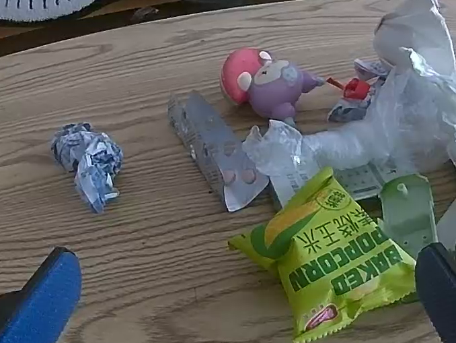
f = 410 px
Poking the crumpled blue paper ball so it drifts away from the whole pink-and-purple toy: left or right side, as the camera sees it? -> right
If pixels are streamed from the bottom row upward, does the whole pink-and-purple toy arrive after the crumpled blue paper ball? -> yes
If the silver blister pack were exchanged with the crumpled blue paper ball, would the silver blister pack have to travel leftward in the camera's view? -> yes
